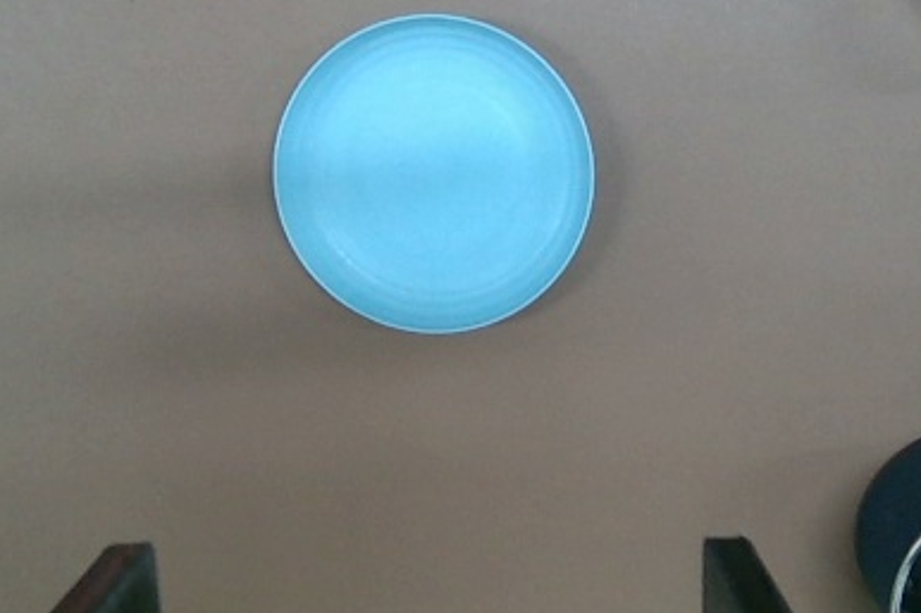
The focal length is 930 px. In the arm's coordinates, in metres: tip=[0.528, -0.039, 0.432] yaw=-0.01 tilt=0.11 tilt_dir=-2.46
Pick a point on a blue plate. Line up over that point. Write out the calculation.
Blue plate: pixel (433, 163)
Going straight down, the gripper lands at: (528, 183)
Error right in the image ≈ -0.060 m
Error up in the image ≈ 0.013 m
Image right, in the arm's axes = (cos(yaw), sin(yaw)) = (cos(-0.01), sin(-0.01)) = (1.000, -0.010)
Image up, in the arm's axes = (-sin(yaw), cos(yaw)) = (0.010, 1.000)
Move = error right × image right + error up × image up = -0.060 × (1.000, -0.010) + 0.013 × (0.010, 1.000) = (-0.060, 0.014) m
Goal = tip + move = (0.528, -0.039) + (-0.060, 0.014) = (0.468, -0.025) m
Length of the move = √((-0.060)² + 0.014²) = 0.062 m
Lined up already (within 0.02 m)? 0.062 ≥ 0.02, so no
